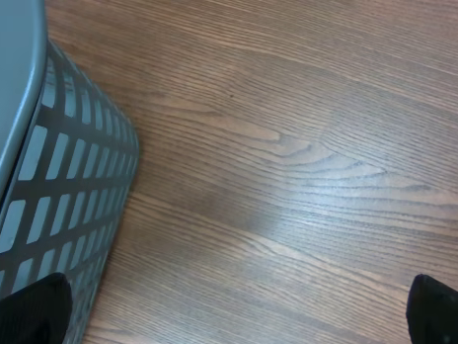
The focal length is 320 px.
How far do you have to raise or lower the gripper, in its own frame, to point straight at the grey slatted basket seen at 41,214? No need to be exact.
down by 1 inch
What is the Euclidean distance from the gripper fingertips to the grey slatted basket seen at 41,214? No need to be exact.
6 inches
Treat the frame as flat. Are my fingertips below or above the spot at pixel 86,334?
above
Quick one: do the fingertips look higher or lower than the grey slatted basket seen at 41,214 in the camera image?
lower
